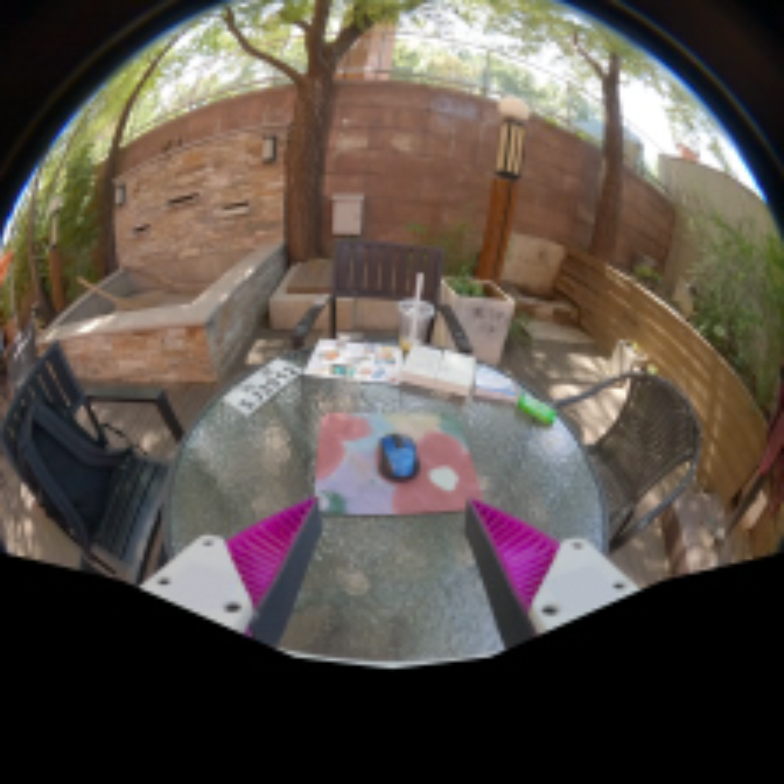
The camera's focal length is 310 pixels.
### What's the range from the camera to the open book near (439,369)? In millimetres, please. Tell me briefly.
Estimated at 657 mm.

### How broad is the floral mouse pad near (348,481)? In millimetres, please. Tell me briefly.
About 254 mm across.

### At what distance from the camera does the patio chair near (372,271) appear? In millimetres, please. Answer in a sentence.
The patio chair near (372,271) sits about 1268 mm away.

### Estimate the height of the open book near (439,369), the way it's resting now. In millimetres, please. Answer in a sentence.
It's 29 mm tall.

